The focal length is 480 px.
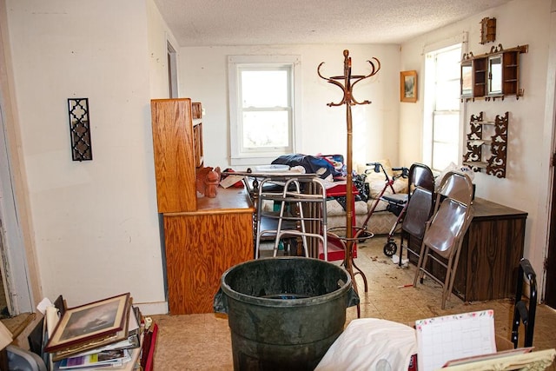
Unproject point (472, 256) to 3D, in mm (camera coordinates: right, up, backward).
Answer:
(1428, -524, -3506)

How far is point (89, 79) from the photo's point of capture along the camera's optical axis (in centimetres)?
318

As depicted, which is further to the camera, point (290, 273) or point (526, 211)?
point (526, 211)

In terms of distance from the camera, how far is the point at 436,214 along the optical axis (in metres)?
3.77

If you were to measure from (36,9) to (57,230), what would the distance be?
1.46 metres

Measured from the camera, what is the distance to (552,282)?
3.39 metres

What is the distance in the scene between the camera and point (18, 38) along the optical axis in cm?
308

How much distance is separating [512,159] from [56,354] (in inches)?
133

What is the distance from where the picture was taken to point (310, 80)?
5953 mm

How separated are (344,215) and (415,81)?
1831 mm

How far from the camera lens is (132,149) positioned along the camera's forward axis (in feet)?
10.8

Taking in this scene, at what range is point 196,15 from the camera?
3.99 m

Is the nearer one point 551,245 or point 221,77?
point 551,245

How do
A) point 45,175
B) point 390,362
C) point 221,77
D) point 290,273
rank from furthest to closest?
point 221,77 → point 45,175 → point 290,273 → point 390,362

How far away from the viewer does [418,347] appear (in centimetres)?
144

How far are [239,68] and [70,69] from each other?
2.98 m

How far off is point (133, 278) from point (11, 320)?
31.1 inches

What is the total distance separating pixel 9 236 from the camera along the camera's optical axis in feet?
9.86

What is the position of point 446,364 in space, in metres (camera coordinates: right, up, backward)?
(0.46, -0.49, -1.31)

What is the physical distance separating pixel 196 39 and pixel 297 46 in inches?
51.1

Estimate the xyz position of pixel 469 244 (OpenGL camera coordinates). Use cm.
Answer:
(140, -43, -349)

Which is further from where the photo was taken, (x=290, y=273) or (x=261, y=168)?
(x=261, y=168)

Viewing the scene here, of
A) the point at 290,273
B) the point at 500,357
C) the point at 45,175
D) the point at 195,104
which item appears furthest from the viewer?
the point at 195,104
